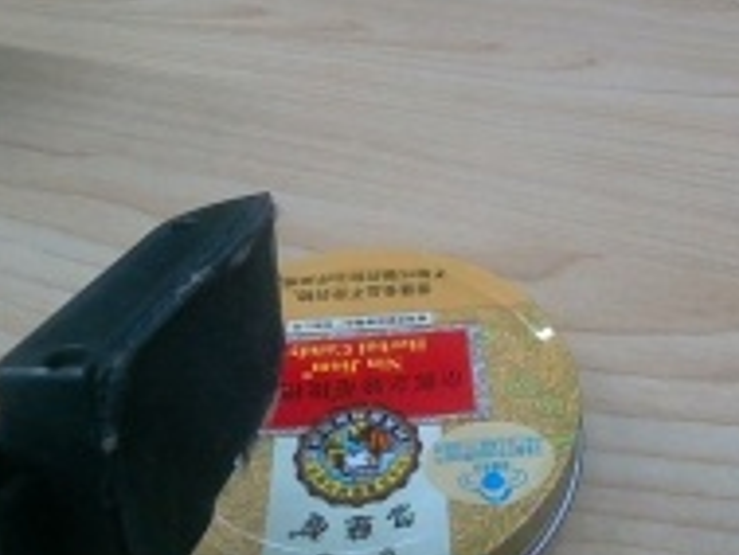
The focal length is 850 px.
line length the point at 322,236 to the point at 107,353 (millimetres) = 139
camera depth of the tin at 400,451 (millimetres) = 130
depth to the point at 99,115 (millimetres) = 255
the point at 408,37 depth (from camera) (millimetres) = 283
